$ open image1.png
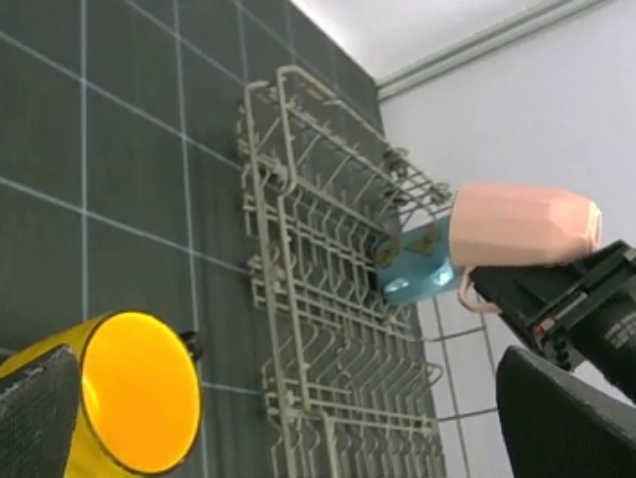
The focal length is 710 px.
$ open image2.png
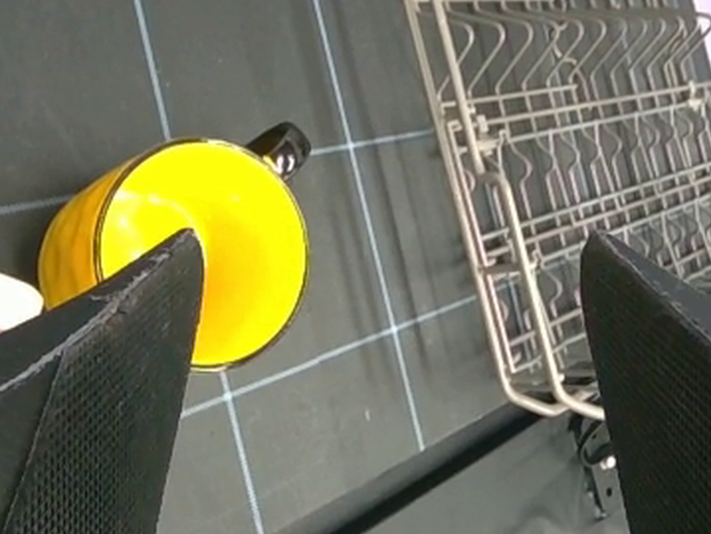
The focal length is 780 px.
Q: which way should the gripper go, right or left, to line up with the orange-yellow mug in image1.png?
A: left
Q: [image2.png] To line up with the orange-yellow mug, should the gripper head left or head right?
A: left
